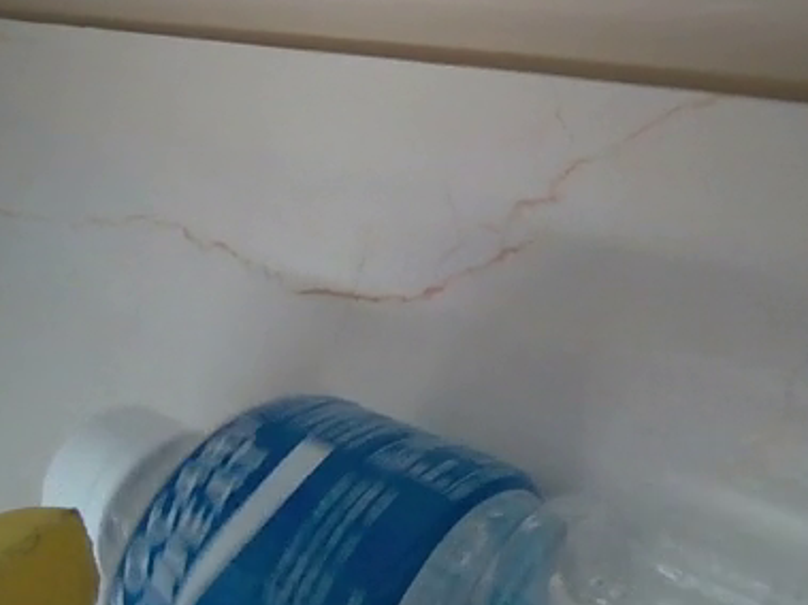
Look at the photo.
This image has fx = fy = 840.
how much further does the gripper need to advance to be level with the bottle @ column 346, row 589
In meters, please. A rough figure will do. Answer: 0.01 meters
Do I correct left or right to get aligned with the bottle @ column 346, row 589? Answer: Left
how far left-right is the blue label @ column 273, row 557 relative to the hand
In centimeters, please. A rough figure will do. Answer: Left 3 centimeters
